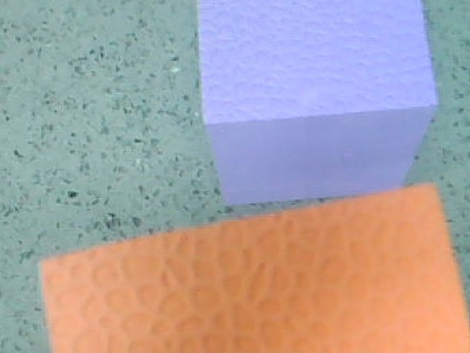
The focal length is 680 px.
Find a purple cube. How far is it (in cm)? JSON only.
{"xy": [320, 93], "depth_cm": 16.8}
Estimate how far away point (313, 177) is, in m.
0.207
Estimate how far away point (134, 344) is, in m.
0.090
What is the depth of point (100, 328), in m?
0.091
